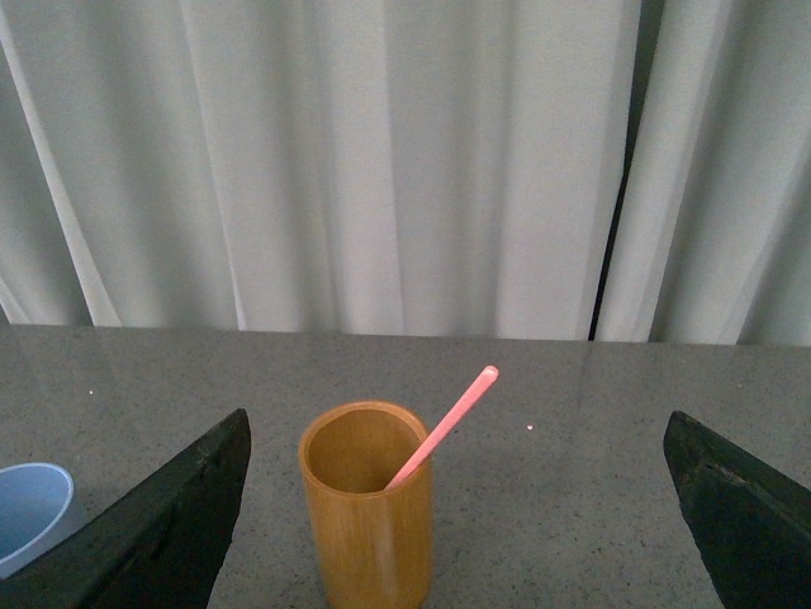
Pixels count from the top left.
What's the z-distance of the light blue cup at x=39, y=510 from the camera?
33.8 cm.
